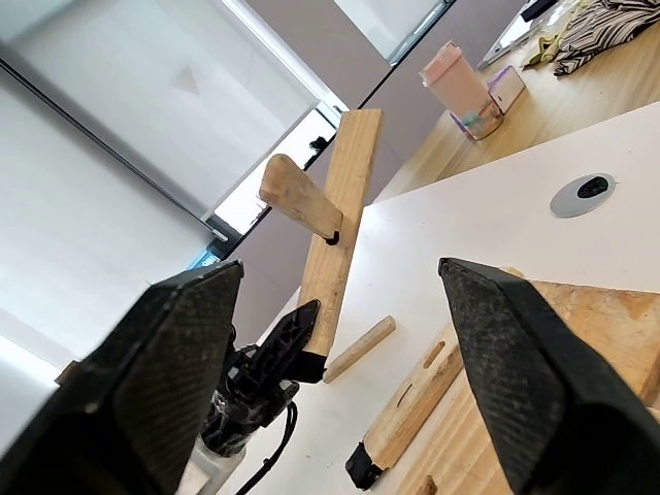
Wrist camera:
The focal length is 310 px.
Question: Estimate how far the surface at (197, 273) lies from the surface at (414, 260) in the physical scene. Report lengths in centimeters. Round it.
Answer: 43 centimeters or so.

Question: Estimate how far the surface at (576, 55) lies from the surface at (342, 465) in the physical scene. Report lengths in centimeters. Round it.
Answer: 69 centimeters or so.

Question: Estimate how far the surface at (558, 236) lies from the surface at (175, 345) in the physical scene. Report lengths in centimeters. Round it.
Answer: 34 centimeters or so.

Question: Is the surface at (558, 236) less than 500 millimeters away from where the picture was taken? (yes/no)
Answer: yes

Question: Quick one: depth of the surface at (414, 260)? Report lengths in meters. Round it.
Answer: It's 0.48 meters away.

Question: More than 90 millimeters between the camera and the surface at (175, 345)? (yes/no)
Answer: no

